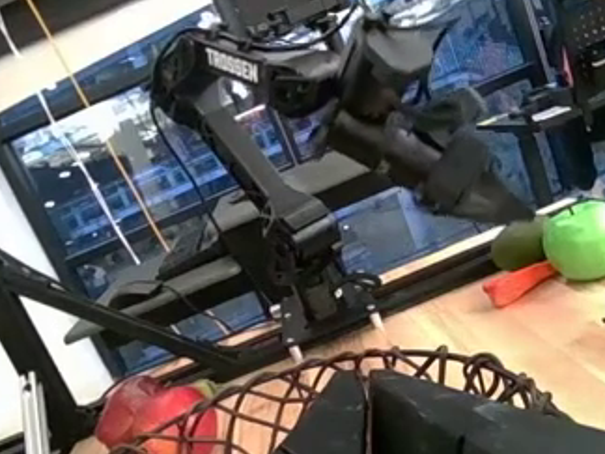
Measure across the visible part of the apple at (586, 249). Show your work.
True size: about 8.0 cm
Edges: (586, 200), (586, 279)
Size in pixels = 279 - 200 = 79 px
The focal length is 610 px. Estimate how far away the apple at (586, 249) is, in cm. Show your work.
Distance from the camera = focal length * true size / size in pixels = 610 * 8.0 / 79 = 61.8 cm
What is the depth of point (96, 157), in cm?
360.9
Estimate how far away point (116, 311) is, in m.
0.756
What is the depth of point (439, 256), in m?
0.857
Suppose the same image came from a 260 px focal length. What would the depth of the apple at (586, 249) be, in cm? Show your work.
Distance from the camera = focal length * true size / size in pixels = 260 * 8.0 / 79 = 26.3 cm
